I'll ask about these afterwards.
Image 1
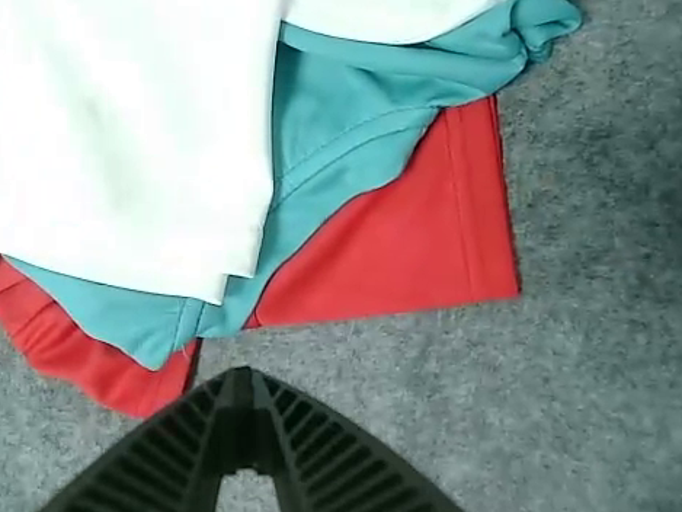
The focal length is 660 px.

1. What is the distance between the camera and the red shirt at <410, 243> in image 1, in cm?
26.4
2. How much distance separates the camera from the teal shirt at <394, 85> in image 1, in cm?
25.1
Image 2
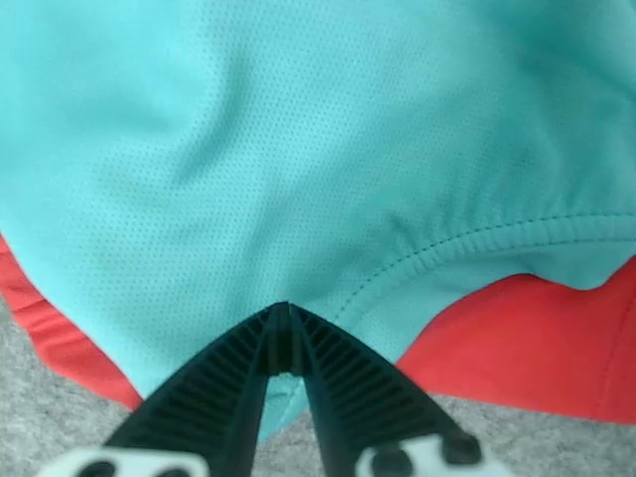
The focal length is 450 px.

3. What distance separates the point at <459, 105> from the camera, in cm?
12.4
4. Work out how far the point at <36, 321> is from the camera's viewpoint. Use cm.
15.5
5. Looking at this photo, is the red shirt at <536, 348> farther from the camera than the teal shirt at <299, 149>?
yes
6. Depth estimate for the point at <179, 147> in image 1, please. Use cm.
25.3
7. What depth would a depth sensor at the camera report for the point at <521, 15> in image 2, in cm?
11.3
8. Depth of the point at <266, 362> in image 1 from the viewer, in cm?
28.0
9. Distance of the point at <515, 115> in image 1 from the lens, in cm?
25.9
